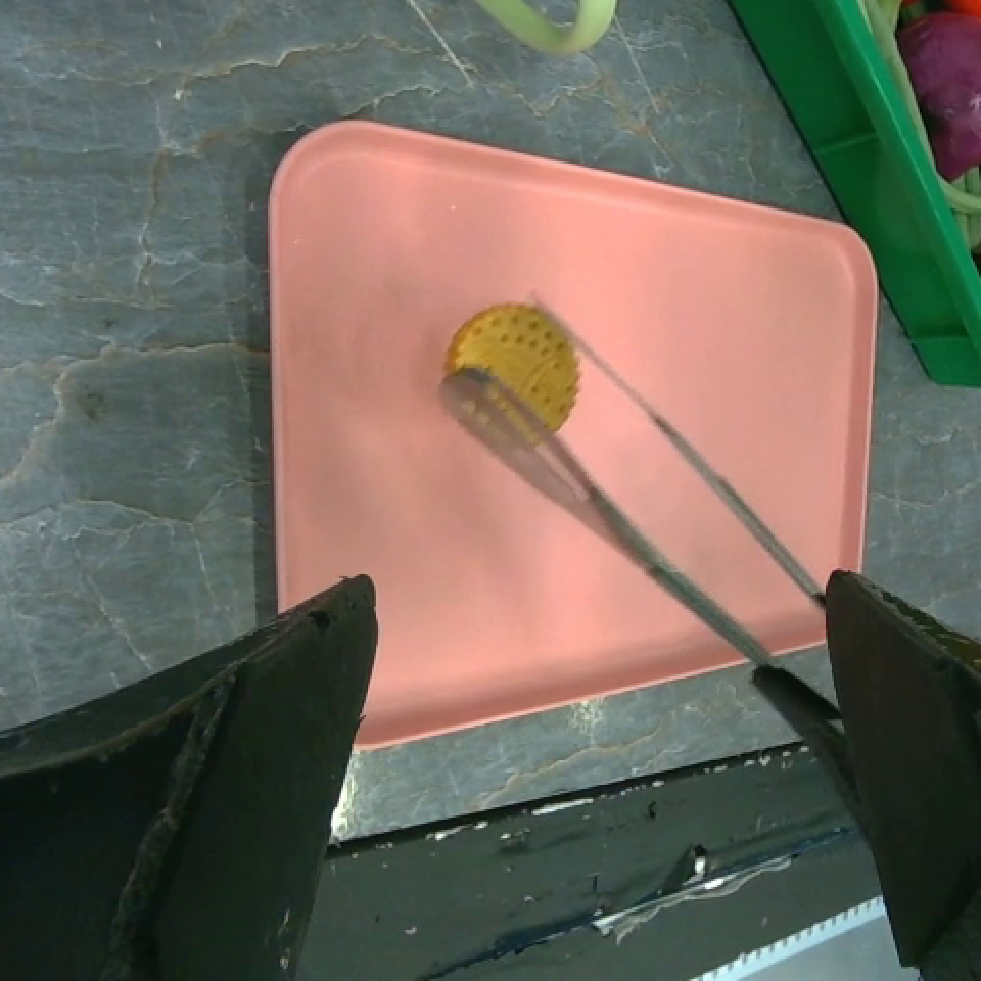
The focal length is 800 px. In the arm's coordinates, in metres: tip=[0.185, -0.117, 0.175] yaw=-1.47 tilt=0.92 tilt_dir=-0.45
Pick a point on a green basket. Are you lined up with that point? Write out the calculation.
Green basket: at (816, 50)
Going straight down, the gripper lands at: (335, 504)
Error right in the image ≈ 0.206 m
Error up in the image ≈ 0.190 m
Image right, in the arm's axes = (cos(yaw), sin(yaw)) = (cos(-1.47), sin(-1.47)) = (0.101, -0.995)
Image up, in the arm's axes = (-sin(yaw), cos(yaw)) = (0.995, 0.101)
Move = error right × image right + error up × image up = 0.206 × (0.101, -0.995) + 0.190 × (0.995, 0.101) = (0.210, -0.186) m
Target = tip + move = (0.185, -0.117) + (0.210, -0.186) = (0.395, -0.303) m
Distance to move = √(0.210² + (-0.186)²) = 0.281 m
Lined up (within 0.02 m)? 0.281 ≥ 0.02, so no
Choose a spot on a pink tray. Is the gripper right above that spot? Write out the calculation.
Pink tray: at (730, 307)
Going straight down, the gripper lands at: (335, 504)
Error right in the image ≈ 0.189 m
Error up in the image ≈ 0.080 m
Image right, in the arm's axes = (cos(yaw), sin(yaw)) = (cos(-1.47), sin(-1.47)) = (0.101, -0.995)
Image up, in the arm's axes = (-sin(yaw), cos(yaw)) = (0.995, 0.101)
Move = error right × image right + error up × image up = 0.189 × (0.101, -0.995) + 0.080 × (0.995, 0.101) = (0.099, -0.180) m
Target = tip + move = (0.185, -0.117) + (0.099, -0.180) = (0.284, -0.297) m
Distance to move = √(0.099² + (-0.180)²) = 0.205 m
Lined up (within 0.02 m)? 0.205 ≥ 0.02, so no
